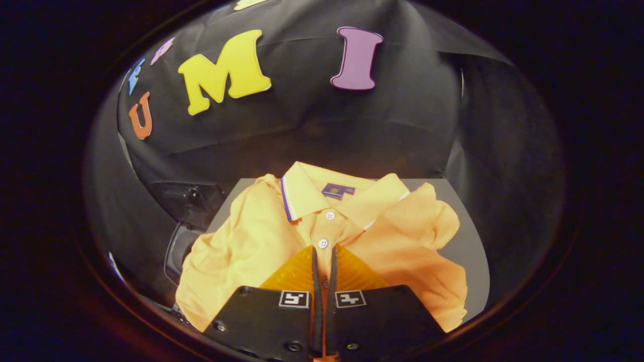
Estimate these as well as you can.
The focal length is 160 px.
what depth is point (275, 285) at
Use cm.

7.1 cm.

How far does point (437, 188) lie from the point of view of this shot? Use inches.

7.9 in.

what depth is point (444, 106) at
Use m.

0.372 m.

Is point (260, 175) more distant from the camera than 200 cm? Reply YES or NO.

NO.

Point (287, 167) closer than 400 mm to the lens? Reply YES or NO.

NO.

